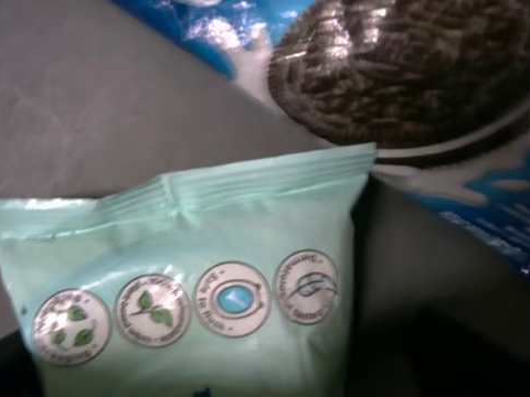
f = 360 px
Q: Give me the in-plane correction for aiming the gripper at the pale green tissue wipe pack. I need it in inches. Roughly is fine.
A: left: 0 and up: 1
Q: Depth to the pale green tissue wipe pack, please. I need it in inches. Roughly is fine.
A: 3
